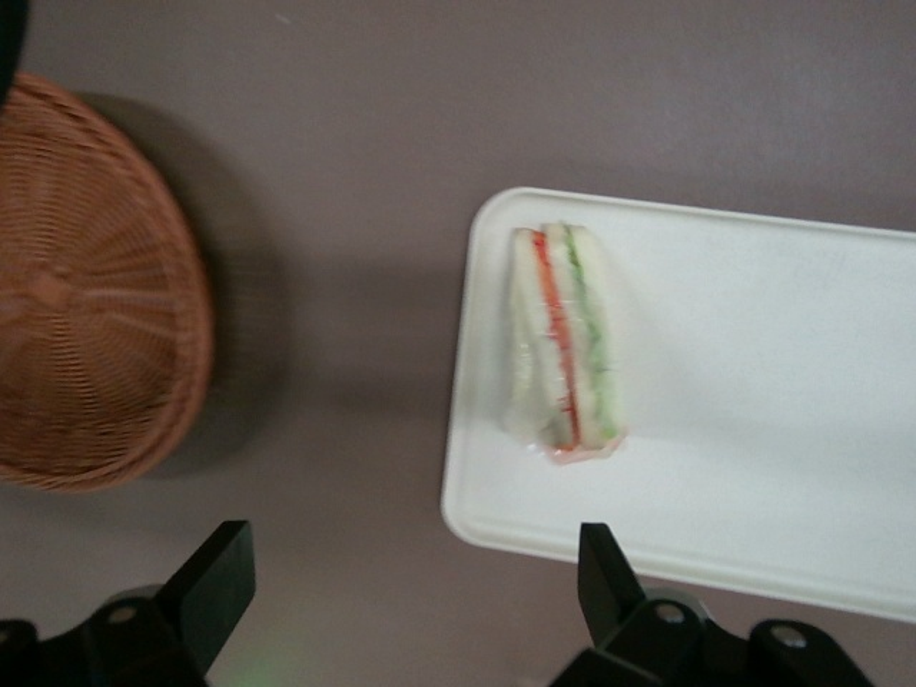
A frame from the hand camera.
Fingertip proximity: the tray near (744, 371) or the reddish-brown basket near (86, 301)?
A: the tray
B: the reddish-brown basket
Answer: A
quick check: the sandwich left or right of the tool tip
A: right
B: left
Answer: A
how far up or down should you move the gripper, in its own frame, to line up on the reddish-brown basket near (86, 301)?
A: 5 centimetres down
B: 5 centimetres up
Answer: B
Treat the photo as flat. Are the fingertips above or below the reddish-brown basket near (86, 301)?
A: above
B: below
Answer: B
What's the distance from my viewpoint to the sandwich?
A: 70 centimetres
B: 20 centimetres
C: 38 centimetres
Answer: C
